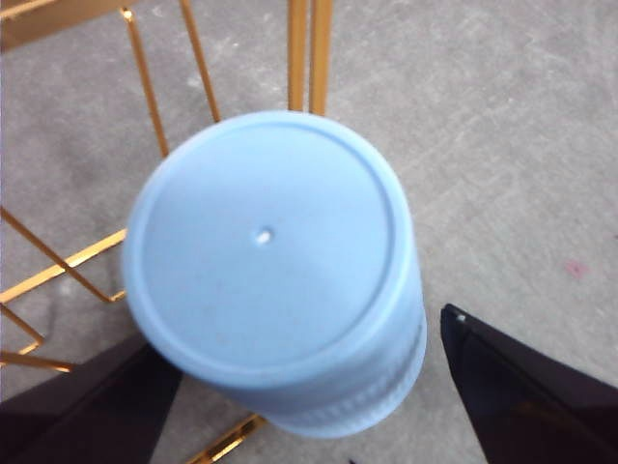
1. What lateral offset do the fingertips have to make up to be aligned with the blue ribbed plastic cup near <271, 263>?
left: 0.8 centimetres
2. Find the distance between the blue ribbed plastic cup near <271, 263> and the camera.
8.0 centimetres
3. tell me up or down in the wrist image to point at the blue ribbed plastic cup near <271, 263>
up
